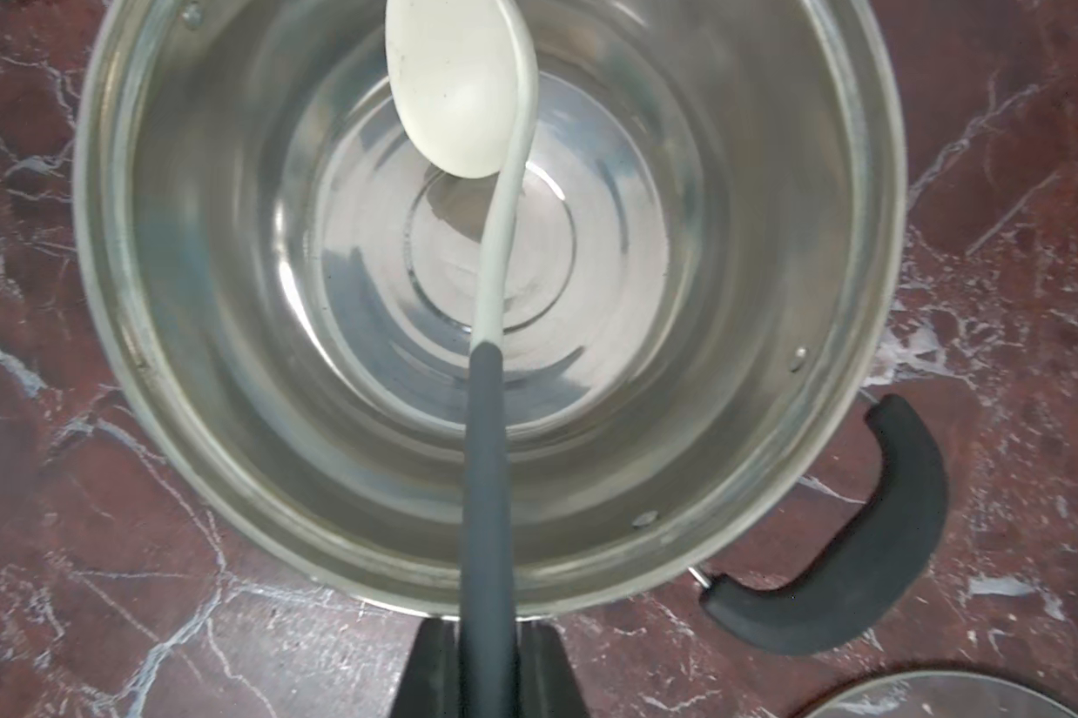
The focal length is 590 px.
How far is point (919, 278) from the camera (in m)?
0.30
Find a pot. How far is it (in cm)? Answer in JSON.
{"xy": [277, 242], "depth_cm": 27.0}
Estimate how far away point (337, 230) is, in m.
0.30
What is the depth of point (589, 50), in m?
0.27
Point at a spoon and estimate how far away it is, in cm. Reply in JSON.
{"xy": [456, 35], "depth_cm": 21.1}
